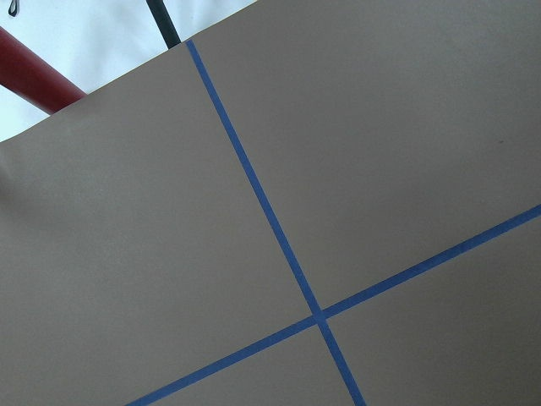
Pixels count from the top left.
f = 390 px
(1) I'm trying to figure out if the spot at pixel [162, 44] or the spot at pixel [485, 92] is closer to the camera. Which?
Solution: The spot at pixel [485, 92]
(2) Distance of the spot at pixel [418, 23] from the lens in cm?
Solution: Approximately 47 centimeters
(3) How far is the spot at pixel [457, 28] from where the picture was taken in cm?
Solution: Approximately 46 centimeters
(4) depth from camera for the spot at pixel [324, 240]
I need it in cm.
Solution: Approximately 43 centimeters
